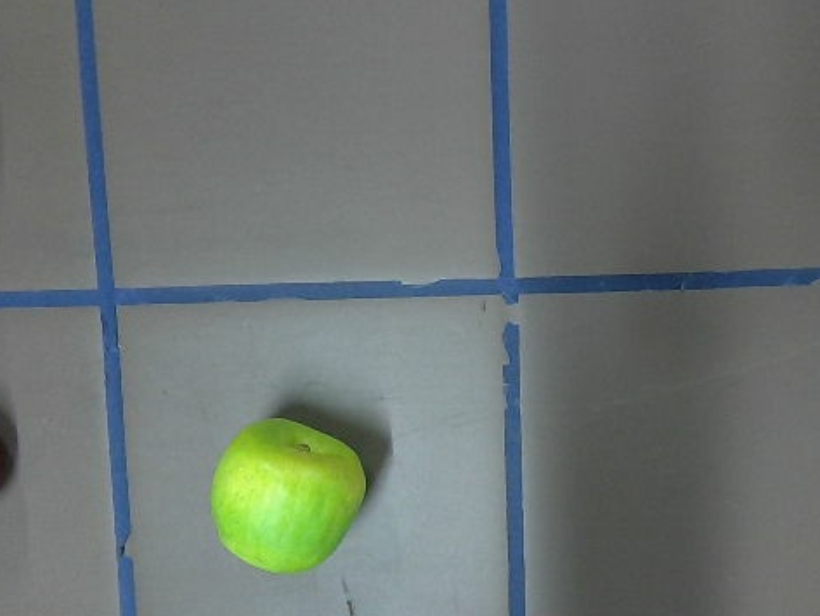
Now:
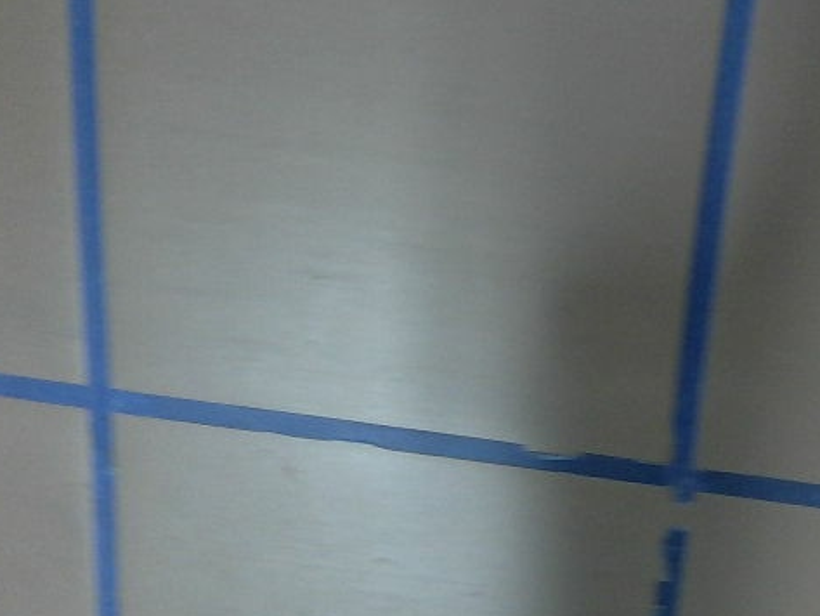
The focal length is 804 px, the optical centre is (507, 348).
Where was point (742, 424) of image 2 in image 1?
[539, 243]
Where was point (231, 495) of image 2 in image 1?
[204, 351]
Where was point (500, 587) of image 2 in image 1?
[400, 387]
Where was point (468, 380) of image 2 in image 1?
[355, 243]
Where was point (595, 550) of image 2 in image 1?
[460, 349]
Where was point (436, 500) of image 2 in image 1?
[346, 331]
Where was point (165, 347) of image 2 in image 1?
[148, 253]
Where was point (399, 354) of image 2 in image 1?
[306, 232]
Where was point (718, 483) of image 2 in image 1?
[532, 286]
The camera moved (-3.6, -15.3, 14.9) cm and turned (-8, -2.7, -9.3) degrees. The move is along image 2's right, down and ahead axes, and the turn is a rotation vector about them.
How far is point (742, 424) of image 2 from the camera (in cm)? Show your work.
In image 1: (539, 243)
Lens distortion: small
With the camera's turn undone = (539, 243) rotated by (8, 2.7, 9.3) degrees = (605, 136)
Parallax in y = 136 - 424 = -288 px
Pixels from centre = 136 - 348 = -212 px
Depth = (focal length * move down - pixels from centre * move ahead) / parallax = (804 * (-15.3) - (-212) * 14.9) / (-288) = (-12301.2 - (-3158.8)) / (-288) = -9142.4 / (-288) = 31.7 cm
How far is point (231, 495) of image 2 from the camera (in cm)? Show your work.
In image 1: (204, 351)
Lens distortion: small
With the camera's turn undone = (204, 351) rotated by (8, 2.7, 9.3) degrees = (255, 193)
Parallax in y = 193 - 495 = -302 px
Pixels from centre = 193 - 348 = -155 px
Depth = (focal length * move down - pixels from centre * move ahead) / parallax = (804 * (-15.3) - (-155) * 14.9) / (-302) = (-12301.2 - (-2309.5)) / (-302) = -9991.7 / (-302) = 33.1 cm
